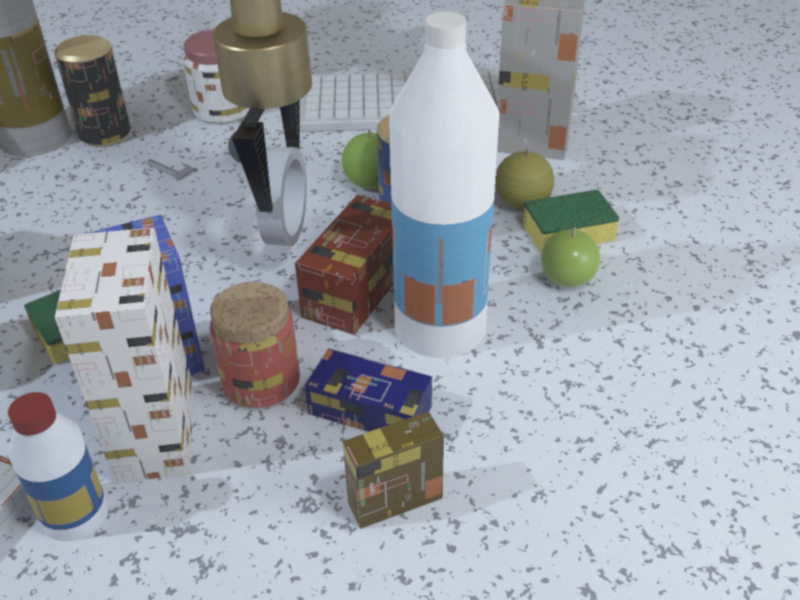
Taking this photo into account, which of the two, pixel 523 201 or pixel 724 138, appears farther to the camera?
pixel 724 138

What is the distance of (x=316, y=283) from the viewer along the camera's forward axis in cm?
84.8

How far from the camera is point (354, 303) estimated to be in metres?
0.847

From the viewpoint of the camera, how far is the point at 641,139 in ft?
3.708

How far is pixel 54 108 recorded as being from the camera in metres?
1.111

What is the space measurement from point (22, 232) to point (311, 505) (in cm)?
50.8

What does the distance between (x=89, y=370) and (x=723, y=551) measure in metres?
0.492

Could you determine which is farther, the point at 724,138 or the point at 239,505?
the point at 724,138

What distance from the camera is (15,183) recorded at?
3.538ft

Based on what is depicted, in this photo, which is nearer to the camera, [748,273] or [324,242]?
[324,242]

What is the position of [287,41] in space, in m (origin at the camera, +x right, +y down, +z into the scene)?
(-0.096, -0.220, 0.768)

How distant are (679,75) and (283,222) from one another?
674mm

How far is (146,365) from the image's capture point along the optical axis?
0.661 m

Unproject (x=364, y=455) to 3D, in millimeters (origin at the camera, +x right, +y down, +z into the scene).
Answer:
(-26, 114, 660)

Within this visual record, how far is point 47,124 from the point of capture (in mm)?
1110

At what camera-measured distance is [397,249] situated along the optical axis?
0.792m

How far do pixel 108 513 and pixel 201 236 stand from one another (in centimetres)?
36.4

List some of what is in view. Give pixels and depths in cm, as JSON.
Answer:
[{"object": "jar", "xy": [254, 344], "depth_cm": 75.0}, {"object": "sponge", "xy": [571, 215], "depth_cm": 95.7}]
